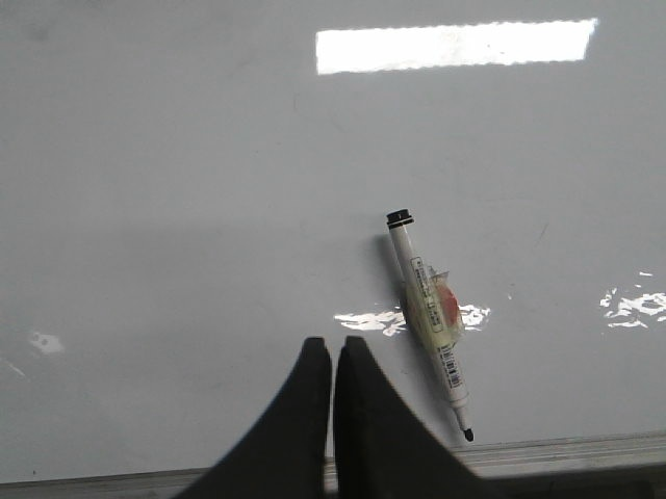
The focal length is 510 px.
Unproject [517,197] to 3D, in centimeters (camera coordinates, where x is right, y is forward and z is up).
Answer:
(11.9, 33.3, 2.0)

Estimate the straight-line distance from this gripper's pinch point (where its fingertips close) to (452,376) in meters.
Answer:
0.198

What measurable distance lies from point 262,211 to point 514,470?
0.713ft

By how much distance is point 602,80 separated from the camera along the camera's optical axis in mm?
346

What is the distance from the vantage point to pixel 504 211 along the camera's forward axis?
33.1 cm

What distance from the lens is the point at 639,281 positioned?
33.3 centimetres

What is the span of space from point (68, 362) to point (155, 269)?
2.80 inches

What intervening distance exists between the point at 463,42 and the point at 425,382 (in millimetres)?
222

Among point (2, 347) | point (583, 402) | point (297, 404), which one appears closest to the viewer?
point (297, 404)

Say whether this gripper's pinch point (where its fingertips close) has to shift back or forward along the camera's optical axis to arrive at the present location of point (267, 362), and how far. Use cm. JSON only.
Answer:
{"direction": "forward", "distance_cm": 19.3}

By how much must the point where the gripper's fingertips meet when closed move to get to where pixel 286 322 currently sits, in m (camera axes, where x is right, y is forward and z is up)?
(-0.028, 0.197, -0.024)

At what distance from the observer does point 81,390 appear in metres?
0.300

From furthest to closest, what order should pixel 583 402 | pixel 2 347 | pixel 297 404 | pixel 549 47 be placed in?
pixel 549 47
pixel 583 402
pixel 2 347
pixel 297 404

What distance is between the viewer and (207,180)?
32.0 cm

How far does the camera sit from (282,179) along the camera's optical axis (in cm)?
32.4

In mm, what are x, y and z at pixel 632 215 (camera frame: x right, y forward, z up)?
(194, 336, 8)

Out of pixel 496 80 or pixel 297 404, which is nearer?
pixel 297 404

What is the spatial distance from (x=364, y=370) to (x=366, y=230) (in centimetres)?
22.9

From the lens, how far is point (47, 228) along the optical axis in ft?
1.016

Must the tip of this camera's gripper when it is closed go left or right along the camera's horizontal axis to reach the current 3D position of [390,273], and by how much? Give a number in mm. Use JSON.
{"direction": "right", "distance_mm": 36}

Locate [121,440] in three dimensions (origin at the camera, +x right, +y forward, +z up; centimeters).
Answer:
(-12.2, 29.8, -12.2)

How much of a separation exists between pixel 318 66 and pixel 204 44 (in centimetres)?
7.4

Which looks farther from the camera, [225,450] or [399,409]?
[225,450]

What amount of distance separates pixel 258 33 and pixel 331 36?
4.7 centimetres

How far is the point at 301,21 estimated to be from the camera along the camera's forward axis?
1.108 ft

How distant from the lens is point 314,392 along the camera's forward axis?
88 millimetres

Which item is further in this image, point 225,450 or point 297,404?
point 225,450
